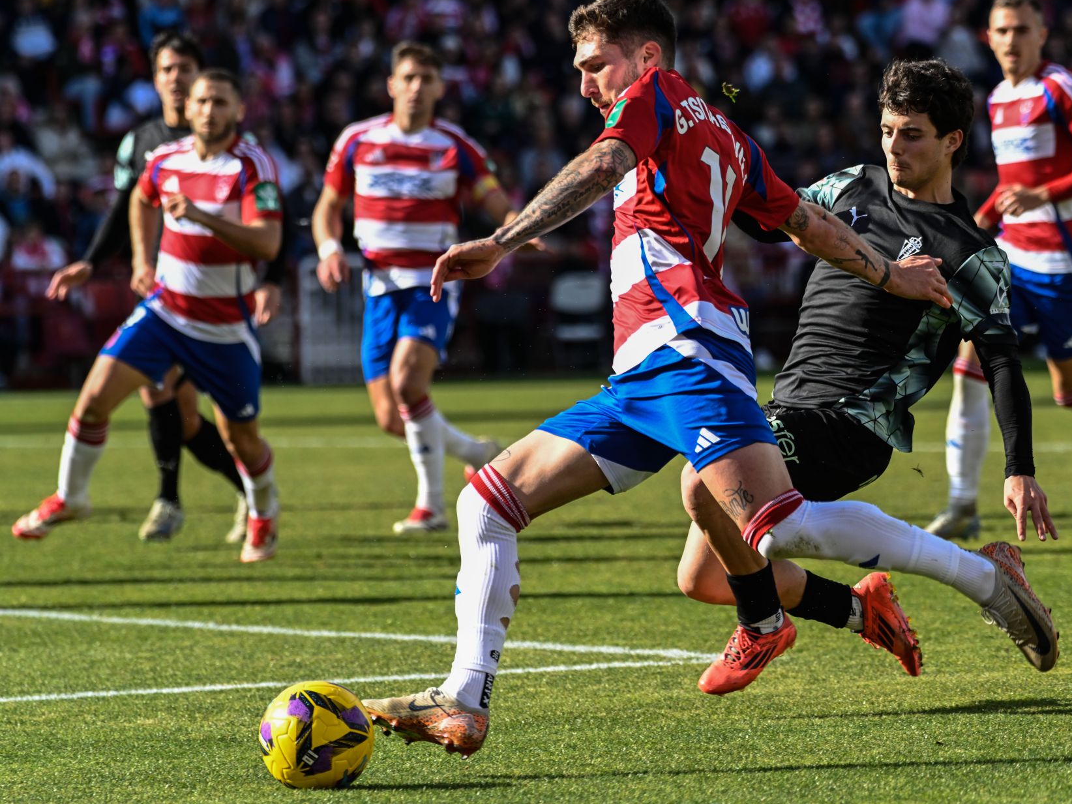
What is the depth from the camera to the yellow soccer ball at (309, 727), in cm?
864.1
